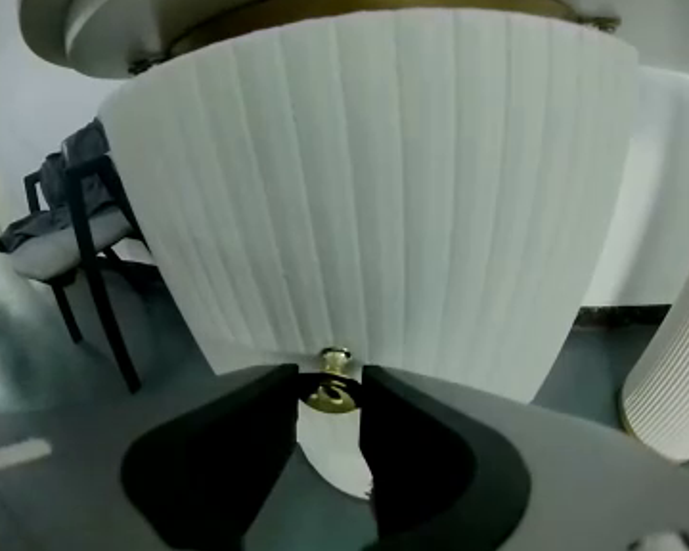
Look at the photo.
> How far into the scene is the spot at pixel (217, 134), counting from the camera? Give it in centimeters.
The spot at pixel (217, 134) sits about 9.2 cm away.
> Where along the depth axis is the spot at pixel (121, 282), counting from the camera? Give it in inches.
43.9 in or so.
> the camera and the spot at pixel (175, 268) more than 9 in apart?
No.
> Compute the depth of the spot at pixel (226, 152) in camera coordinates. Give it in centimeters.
That's 9.5 cm.
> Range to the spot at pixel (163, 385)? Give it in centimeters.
72.3 cm, roughly.
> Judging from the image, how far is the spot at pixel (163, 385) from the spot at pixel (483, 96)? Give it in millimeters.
Roughly 928 mm.
